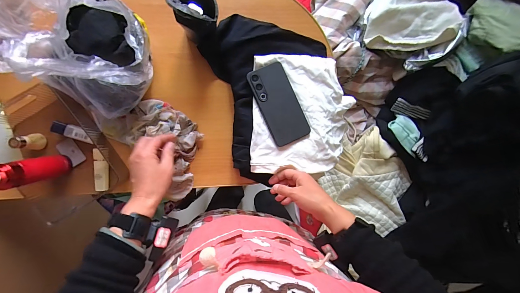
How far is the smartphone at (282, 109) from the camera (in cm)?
49.4
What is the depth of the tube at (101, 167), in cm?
50.1
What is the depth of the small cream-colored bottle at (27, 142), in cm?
46.4
